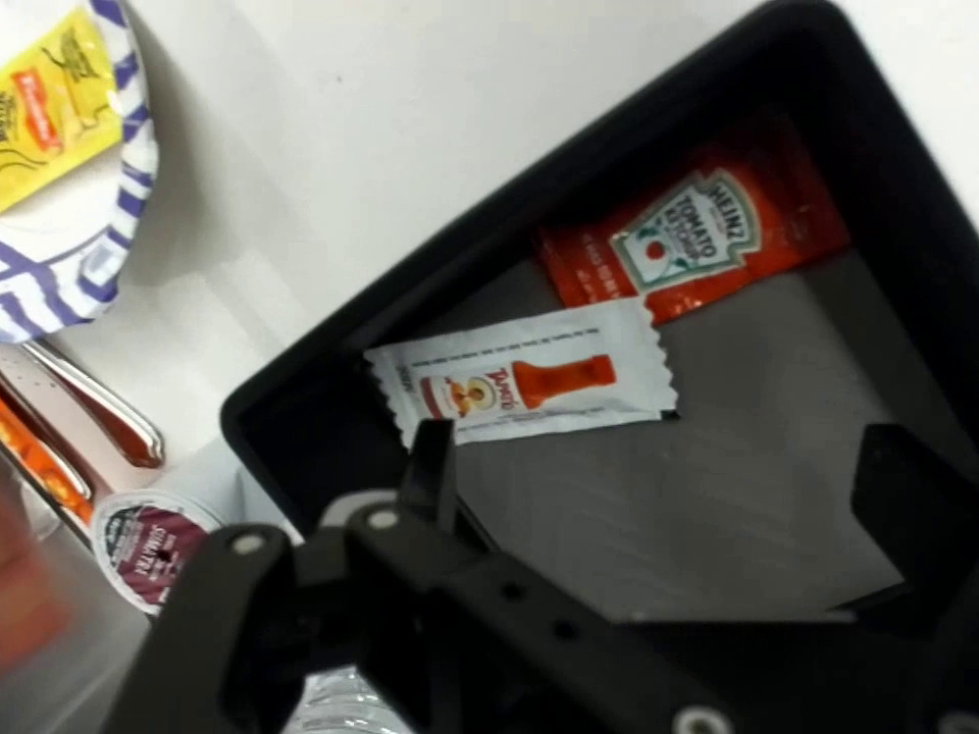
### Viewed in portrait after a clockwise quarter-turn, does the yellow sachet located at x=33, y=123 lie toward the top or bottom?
top

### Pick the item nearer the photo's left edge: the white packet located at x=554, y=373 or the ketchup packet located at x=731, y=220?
the white packet

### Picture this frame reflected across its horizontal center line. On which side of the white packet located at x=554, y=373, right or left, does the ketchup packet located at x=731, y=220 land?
right

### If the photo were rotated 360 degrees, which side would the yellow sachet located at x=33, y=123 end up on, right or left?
left

